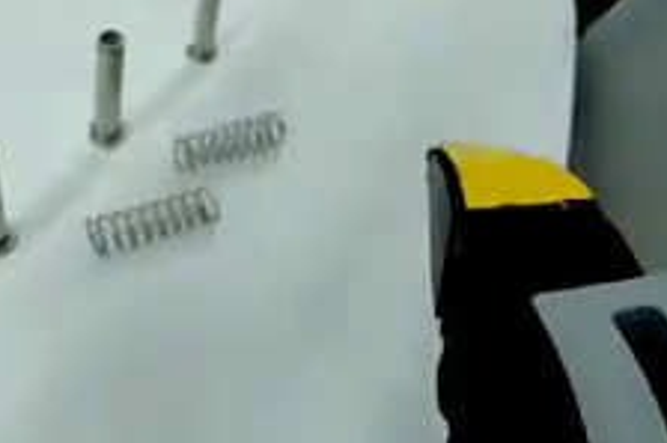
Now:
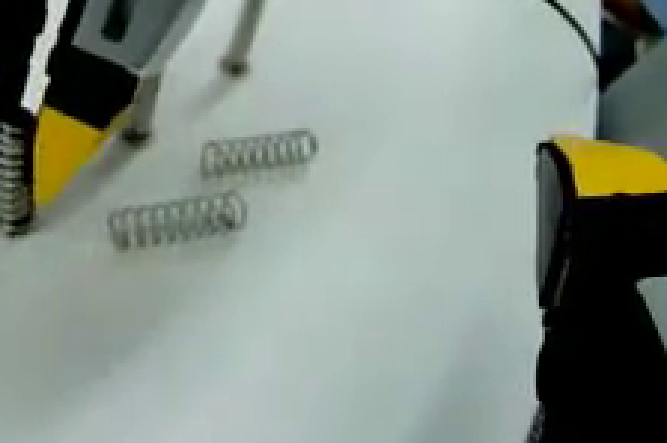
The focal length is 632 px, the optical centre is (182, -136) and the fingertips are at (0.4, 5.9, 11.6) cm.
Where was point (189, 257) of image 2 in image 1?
[169, 255]
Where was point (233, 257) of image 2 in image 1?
[212, 250]
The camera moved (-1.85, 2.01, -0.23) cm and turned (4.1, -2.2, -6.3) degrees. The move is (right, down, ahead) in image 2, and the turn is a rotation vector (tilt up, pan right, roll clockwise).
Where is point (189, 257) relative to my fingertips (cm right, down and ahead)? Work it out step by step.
In image 1: (169, 255)
Lens distortion: too large to triangulate
Estimated depth ≈ 20.9 cm
Right of the camera ≈ 0.3 cm
Down from the camera ≈ 15.1 cm
Offset = (right, down, depth) - fingertips = (0.3, 15.1, 20.9) - (0.4, 5.9, 11.6) = (-0.1, 9.2, 9.3) cm
Between the fingers? no
